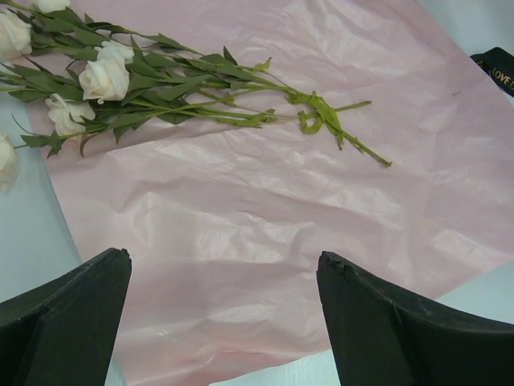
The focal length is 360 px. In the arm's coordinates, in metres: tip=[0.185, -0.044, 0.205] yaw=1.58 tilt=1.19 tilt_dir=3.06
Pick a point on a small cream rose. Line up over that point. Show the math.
Small cream rose: at (7, 34)
Going straight down, the gripper lands at: (177, 294)
Gap right in the image ≈ -0.170 m
Gap up in the image ≈ 0.228 m
Image right, in the arm's axes = (cos(yaw), sin(yaw)) = (cos(1.58), sin(1.58)) = (-0.009, 1.000)
Image up, in the arm's axes = (-sin(yaw), cos(yaw)) = (-1.000, -0.009)
Move = gap right * image right + gap up * image up = -0.170 * (-0.009, 1.000) + 0.228 * (-1.000, -0.009) = (-0.226, -0.172) m
Target = tip + move = (0.185, -0.044) + (-0.226, -0.172) = (-0.041, -0.216) m
Length of the move = sqrt((-0.226)^2 + (-0.172)^2) = 0.284 m
Already lined up (within 0.02 m)? 0.284 >= 0.02, so no
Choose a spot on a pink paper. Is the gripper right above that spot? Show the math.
Pink paper: at (224, 213)
Going straight down, the gripper lands at: (177, 294)
Gap right in the image ≈ 0.043 m
Gap up in the image ≈ 0.080 m
Image right, in the arm's axes = (cos(yaw), sin(yaw)) = (cos(1.58), sin(1.58)) = (-0.009, 1.000)
Image up, in the arm's axes = (-sin(yaw), cos(yaw)) = (-1.000, -0.009)
Move = gap right * image right + gap up * image up = 0.043 * (-0.009, 1.000) + 0.080 * (-1.000, -0.009) = (-0.080, 0.042) m
Target = tip + move = (0.185, -0.044) + (-0.080, 0.042) = (0.105, -0.002) m
Length of the move = sqrt((-0.080)^2 + 0.042^2) = 0.090 m
Lined up (within 0.02 m)? 0.090 >= 0.02, so no
